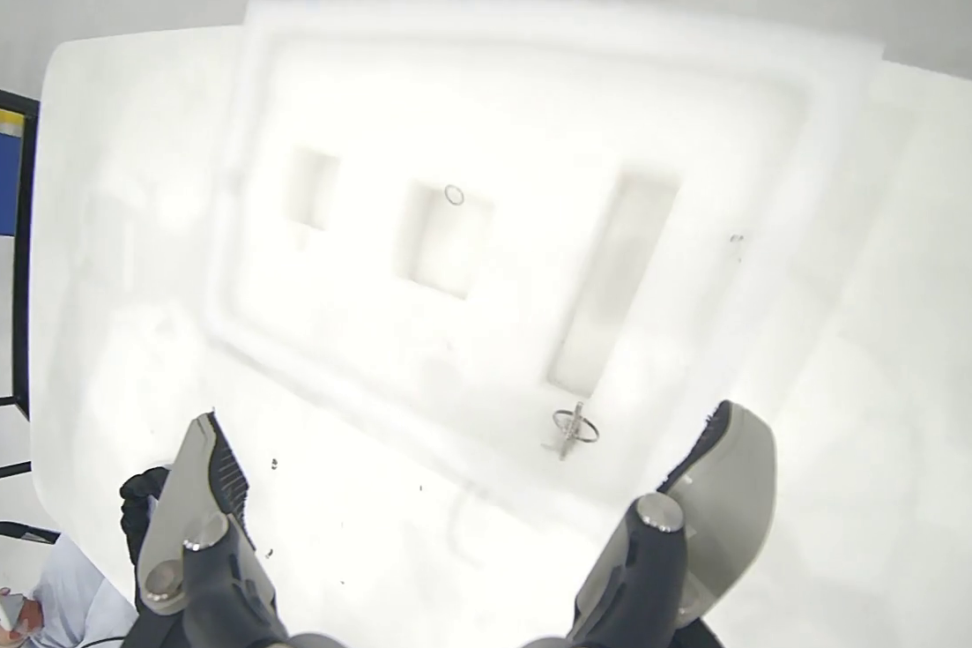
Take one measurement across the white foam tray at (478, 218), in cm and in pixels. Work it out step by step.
True span ≈ 23.9 cm
Edge pixels: (482, 493), (568, 2)
Apparent span = √((568 - 482)² + (493 - 2)²) = 498 px
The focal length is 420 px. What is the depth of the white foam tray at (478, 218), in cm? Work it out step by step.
Distance = focal length · true span / apparent span = 420 · 23.9 / 498 = 20.2 cm
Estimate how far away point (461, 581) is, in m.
0.27
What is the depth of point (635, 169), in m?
0.17
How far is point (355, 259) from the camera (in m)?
0.23
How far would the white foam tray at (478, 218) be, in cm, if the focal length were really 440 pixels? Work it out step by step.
Distance = focal length · true span / apparent span = 440 · 23.9 / 498 = 21.1 cm
